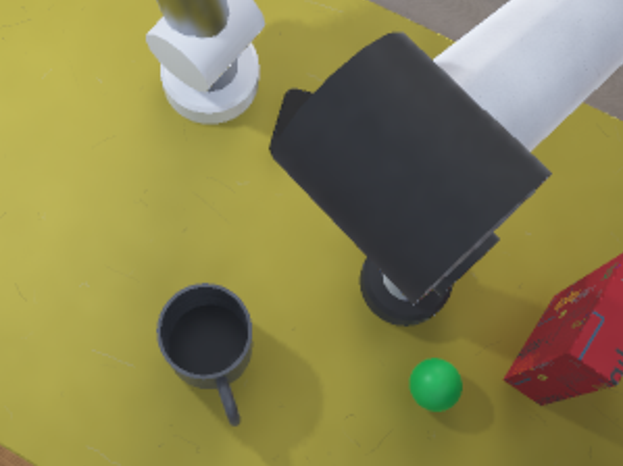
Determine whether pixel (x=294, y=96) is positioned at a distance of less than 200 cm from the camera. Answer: yes
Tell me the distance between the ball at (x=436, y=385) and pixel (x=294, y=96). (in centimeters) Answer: 28.8 cm
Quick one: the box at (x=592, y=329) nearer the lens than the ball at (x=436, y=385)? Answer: yes
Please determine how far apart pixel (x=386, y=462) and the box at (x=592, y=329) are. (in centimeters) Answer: 22.7 cm
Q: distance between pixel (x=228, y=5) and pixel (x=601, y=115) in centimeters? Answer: 36.9 cm
